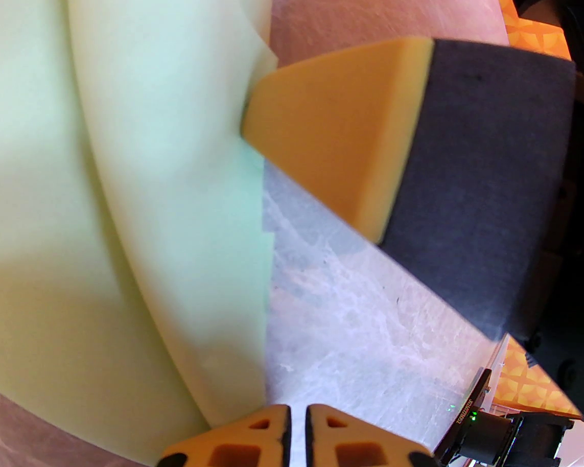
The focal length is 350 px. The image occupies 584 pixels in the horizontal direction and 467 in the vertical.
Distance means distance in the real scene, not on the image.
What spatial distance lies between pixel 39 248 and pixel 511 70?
3.40 inches

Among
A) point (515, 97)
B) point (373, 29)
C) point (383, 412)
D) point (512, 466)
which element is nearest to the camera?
point (515, 97)

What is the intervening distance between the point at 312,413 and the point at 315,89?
7.5cm

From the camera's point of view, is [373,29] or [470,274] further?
[373,29]

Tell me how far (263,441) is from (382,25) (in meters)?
0.142

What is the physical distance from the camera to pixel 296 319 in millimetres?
97

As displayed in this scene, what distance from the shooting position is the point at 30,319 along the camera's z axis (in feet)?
0.154

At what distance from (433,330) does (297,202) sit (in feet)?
0.451

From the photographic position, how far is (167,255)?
2.55 inches

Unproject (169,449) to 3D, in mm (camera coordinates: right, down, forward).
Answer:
(-26, 47, 59)

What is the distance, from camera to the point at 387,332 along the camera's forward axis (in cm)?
13.8

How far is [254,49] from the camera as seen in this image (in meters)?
0.071

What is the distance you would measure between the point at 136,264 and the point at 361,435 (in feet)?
0.203

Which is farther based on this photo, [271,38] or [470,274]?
[271,38]

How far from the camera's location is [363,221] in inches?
2.14

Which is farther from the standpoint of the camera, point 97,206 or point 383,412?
point 383,412

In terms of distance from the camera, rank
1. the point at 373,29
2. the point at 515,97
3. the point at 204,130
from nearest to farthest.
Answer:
the point at 515,97 → the point at 204,130 → the point at 373,29

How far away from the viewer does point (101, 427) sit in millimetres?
57

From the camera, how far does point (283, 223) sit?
0.088 meters

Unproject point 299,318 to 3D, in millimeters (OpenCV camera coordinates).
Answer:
(2, 24, 98)

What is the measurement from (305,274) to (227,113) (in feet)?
0.164

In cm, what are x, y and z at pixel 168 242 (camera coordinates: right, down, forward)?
(-2.4, 0.2, 6.5)

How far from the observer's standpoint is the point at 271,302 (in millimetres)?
89
